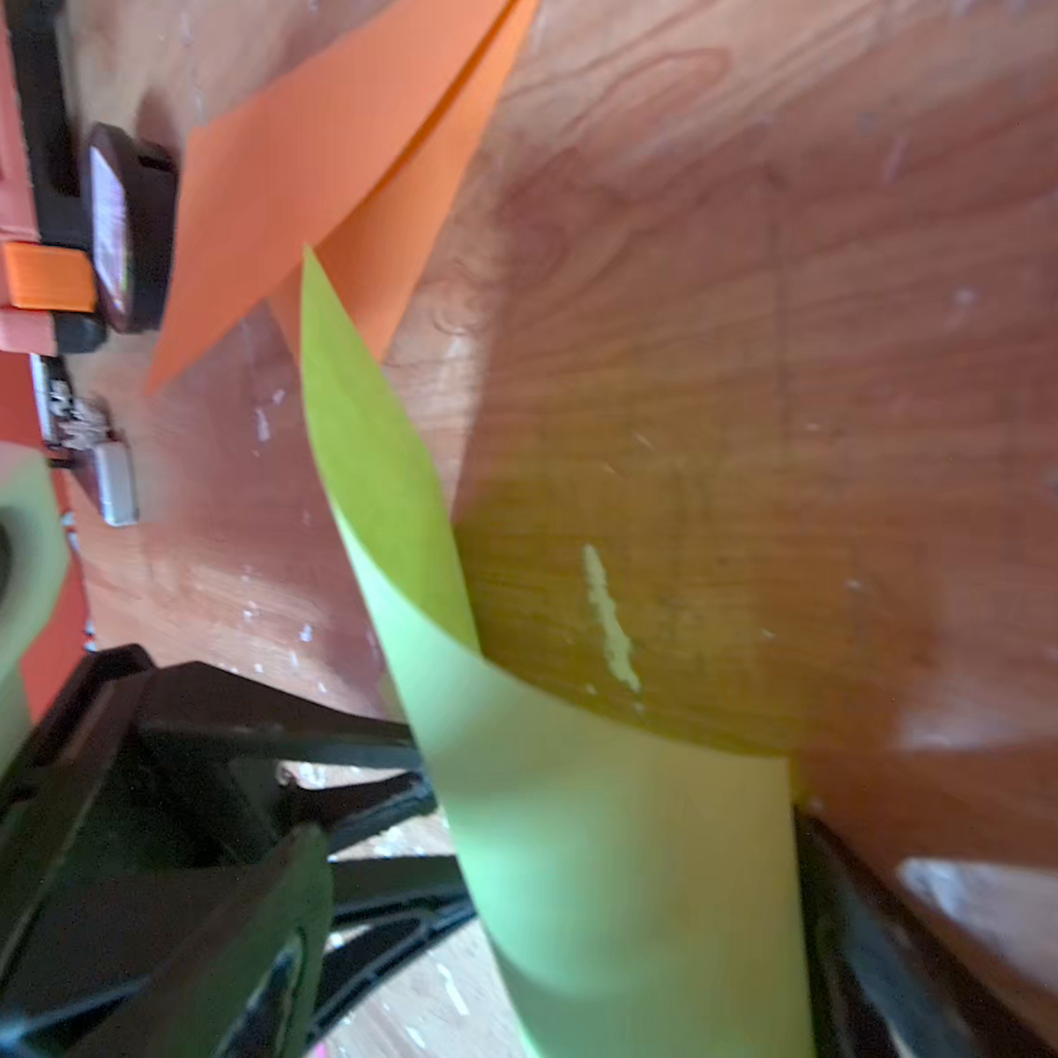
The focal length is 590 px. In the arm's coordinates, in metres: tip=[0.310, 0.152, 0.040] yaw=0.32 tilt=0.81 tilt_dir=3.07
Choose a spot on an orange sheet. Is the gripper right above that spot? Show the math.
Orange sheet: at (390, 90)
Spot straight below the gripper: (663, 778)
Error right in the image ≈ -0.084 m
Error up in the image ≈ 0.136 m
Image right, in the arm's axes = (cos(yaw), sin(yaw)) = (cos(0.32), sin(0.32)) = (0.949, 0.315)
Image up, in the arm's axes = (-sin(yaw), cos(yaw)) = (-0.315, 0.949)
Move = error right * image right + error up * image up = -0.084 * (0.949, 0.315) + 0.136 * (-0.315, 0.949) = (-0.123, 0.103) m
Target = tip + move = (0.310, 0.152) + (-0.123, 0.103) = (0.187, 0.255) m
Distance to move = sqrt((-0.123)^2 + 0.103^2) = 0.160 m
Lined up (within 0.02 m)? 0.160 >= 0.02, so no
